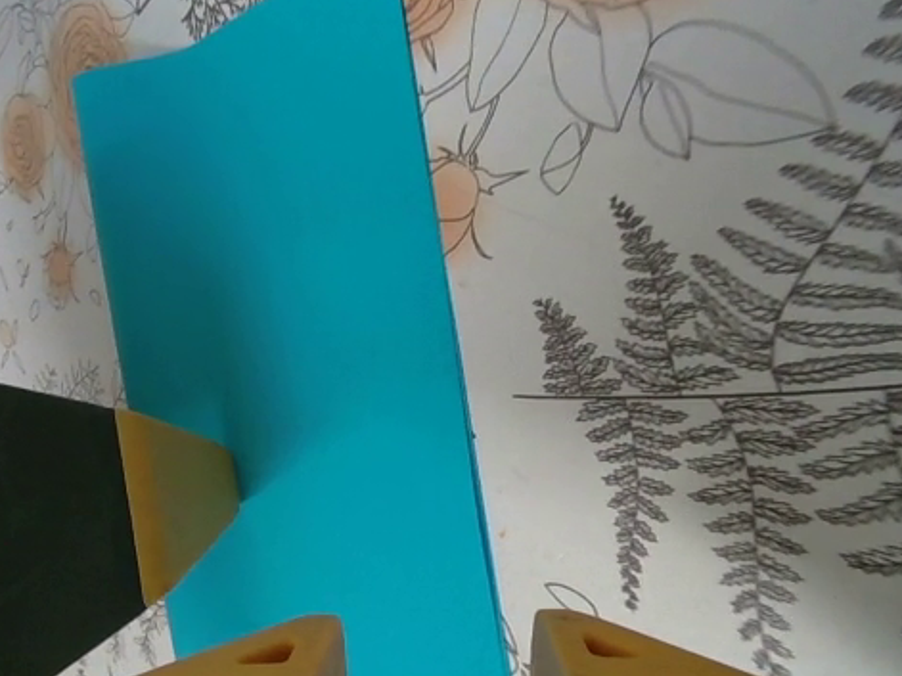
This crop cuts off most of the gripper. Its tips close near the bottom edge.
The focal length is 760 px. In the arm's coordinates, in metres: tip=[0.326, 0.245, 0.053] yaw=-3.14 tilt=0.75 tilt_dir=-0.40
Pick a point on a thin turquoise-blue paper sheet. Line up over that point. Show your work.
Thin turquoise-blue paper sheet: at (255, 157)
Spot straight below the gripper: (584, 558)
Error right in the picture ≈ -0.075 m
Error up in the picture ≈ 0.066 m
Picture right, in the arm's axes = (cos(yaw), sin(yaw)) = (cos(-3.14), sin(-3.14)) = (-1.000, -0.002)
Picture up, in the arm's axes = (-sin(yaw), cos(yaw)) = (0.002, -1.000)
Move = error right * picture right + error up * picture up = -0.075 * (-1.000, -0.002) + 0.066 * (0.002, -1.000) = (0.075, -0.066) m
New position = tip + move = (0.326, 0.245) + (0.075, -0.066) = (0.401, 0.179) m
Length of the move = sqrt(0.075^2 + (-0.066)^2) = 0.100 m
Lined up before the move (within 0.02 m)? 0.100 >= 0.02, so no
